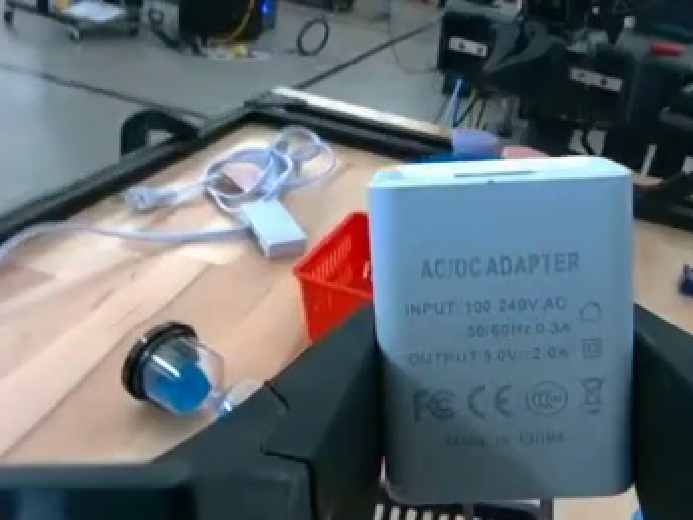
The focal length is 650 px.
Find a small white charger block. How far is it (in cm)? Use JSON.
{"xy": [501, 233], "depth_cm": 8.3}
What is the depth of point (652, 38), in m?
1.221
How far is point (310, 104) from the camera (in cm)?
85.7
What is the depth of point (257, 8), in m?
4.567
